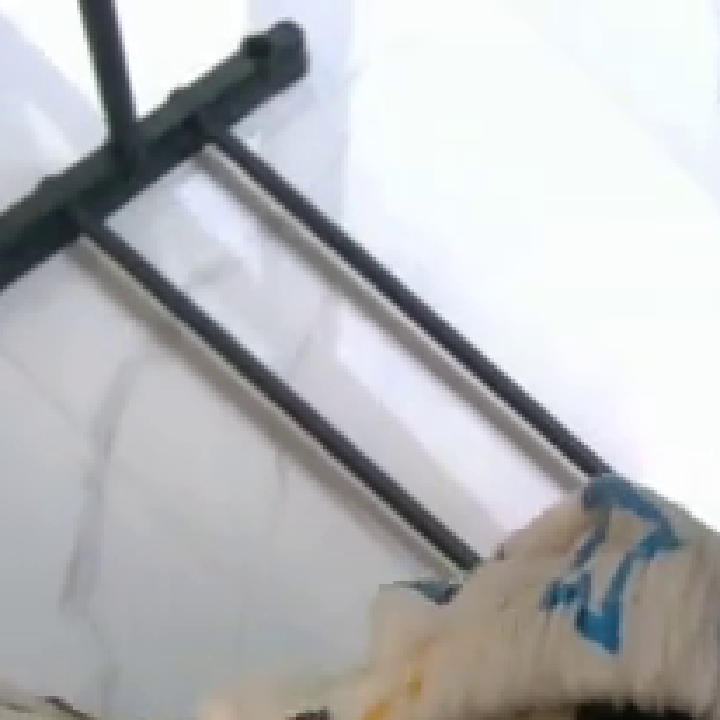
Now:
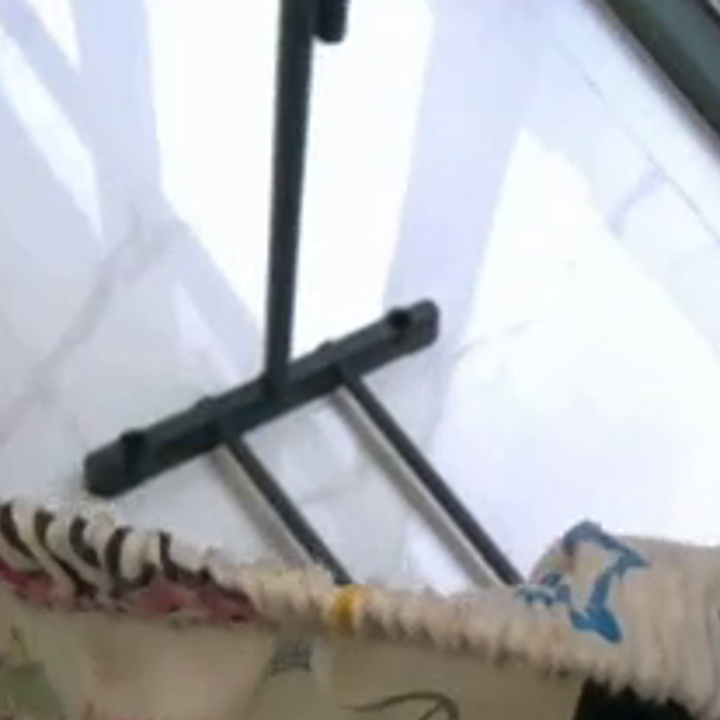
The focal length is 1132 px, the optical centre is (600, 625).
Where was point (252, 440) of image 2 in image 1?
[115, 223]
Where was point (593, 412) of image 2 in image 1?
[506, 130]
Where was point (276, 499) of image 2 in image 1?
[162, 290]
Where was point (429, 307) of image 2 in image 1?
[290, 30]
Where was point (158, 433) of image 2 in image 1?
[1, 229]
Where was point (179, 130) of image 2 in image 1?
out of view
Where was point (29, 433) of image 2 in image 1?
out of view
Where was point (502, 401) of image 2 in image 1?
[400, 133]
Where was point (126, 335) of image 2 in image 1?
out of view
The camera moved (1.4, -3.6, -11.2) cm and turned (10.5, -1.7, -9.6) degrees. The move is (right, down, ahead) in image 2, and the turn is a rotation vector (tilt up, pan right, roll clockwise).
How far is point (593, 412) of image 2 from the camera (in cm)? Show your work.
Match in image 1: (506, 130)
Lens distortion: small
Without the rotation = (506, 130) rotated by (-10.5, 1.7, 9.6) degrees = (606, 355)
Disparity in y = 355 - 412 = -57 px
Pixels from centre = 355 - 625 = -270 px
Depth = (focal length * move down - pixels from centre * move ahead) / disparity = (1132 * (-3.6) - (-270) * (-11.2)) / (-57) = (-4075.2 - 3024) / (-57) = -7099.2 / (-57) = 124.5 cm
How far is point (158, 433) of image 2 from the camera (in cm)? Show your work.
Match in image 1: (1, 229)
Lens distortion: too large to triangulate
Depth by eye ~ 104.6 cm
